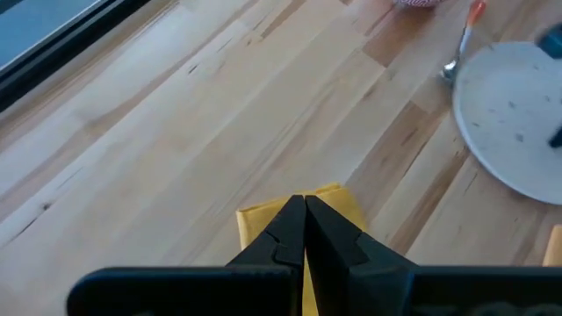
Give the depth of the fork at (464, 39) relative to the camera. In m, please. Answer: 0.363m from the camera.
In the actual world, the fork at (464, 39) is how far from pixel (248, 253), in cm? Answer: About 42.4cm apart.
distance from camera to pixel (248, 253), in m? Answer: It's roughly 0.063m from the lens.
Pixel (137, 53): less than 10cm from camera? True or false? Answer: False
